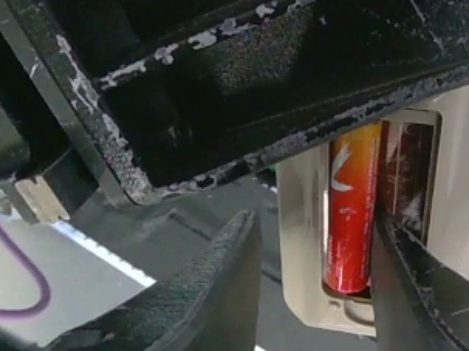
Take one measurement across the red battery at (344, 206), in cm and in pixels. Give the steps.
Actual size ~ 1.0 cm
Edges: (328, 205), (374, 209)
Size in pixels = sqrt((374 - 328)**2 + (209 - 205)**2) = 46 px
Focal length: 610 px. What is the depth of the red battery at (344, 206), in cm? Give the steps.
Depth = focal length * actual size / size in pixels = 610 * 1.0 / 46 = 13.3 cm
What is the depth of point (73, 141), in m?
0.10
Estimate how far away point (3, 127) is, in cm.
10.3
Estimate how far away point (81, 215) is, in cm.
44.4
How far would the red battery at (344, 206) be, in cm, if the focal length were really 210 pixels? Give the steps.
Depth = focal length * actual size / size in pixels = 210 * 1.0 / 46 = 4.6 cm
